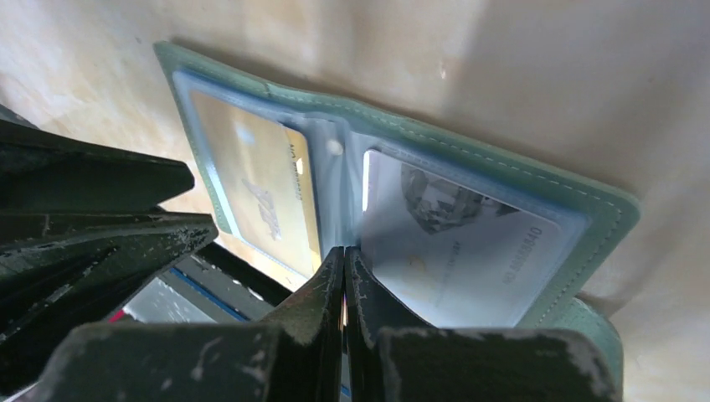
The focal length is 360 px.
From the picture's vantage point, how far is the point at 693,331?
90 millimetres

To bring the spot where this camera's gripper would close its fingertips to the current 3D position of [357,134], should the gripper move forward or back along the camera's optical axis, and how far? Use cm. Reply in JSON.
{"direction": "back", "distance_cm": 4.6}

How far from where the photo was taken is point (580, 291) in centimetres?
10.2

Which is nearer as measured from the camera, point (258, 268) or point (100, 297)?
point (100, 297)

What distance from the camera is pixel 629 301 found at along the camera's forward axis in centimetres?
9.5

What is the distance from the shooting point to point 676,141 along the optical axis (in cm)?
6.8

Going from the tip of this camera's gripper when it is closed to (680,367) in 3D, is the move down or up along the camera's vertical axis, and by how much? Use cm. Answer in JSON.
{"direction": "down", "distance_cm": 2.5}

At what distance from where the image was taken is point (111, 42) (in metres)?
0.155

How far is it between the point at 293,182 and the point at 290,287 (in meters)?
0.108

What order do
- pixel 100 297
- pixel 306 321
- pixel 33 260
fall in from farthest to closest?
pixel 100 297 > pixel 33 260 > pixel 306 321

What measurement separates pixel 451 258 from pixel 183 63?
11.4cm

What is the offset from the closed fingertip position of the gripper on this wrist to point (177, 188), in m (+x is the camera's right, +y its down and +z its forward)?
(-0.072, -0.027, 0.005)

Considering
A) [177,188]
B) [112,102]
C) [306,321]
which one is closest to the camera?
[306,321]

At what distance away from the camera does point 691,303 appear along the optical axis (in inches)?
3.38

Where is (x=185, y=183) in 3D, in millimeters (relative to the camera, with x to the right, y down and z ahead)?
(-73, -8, 155)

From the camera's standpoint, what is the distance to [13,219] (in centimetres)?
9.3

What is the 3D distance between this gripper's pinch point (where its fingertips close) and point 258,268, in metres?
0.099

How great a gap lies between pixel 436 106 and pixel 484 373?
7.2cm

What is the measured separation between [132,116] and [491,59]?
0.186 metres

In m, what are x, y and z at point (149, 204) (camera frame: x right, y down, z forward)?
(-0.087, 0.001, 0.151)

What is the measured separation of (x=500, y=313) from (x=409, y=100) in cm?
7.0

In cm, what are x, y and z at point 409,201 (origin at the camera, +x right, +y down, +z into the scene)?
(1.6, -0.1, 10.5)

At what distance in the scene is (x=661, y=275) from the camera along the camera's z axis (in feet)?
0.281

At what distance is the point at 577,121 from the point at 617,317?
2.44 inches

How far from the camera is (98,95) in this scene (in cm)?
19.8

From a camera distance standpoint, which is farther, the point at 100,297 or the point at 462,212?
the point at 100,297

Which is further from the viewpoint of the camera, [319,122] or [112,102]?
[112,102]
